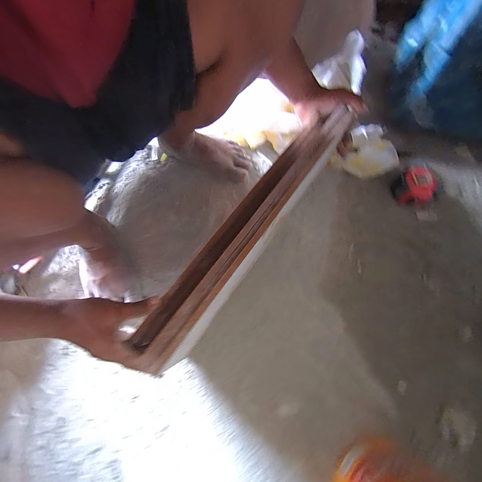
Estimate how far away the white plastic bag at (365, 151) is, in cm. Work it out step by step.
Endpoints: (339, 156), (398, 156)
Actual size ≈ 13.0 cm
Apparent size = 398 - 339 = 59 px
Focal length ≈ 220 px
Depth = focal length × actual size / apparent size = 220 × 13.0 / 59 = 48.5 cm
